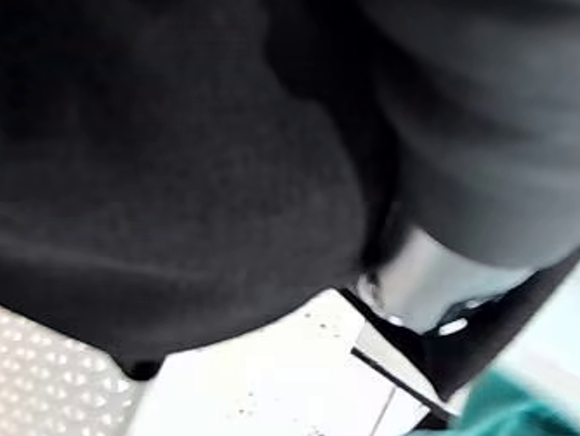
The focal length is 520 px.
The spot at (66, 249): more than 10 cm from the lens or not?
no
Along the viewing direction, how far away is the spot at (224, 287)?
9 cm
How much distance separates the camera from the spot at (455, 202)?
8 cm
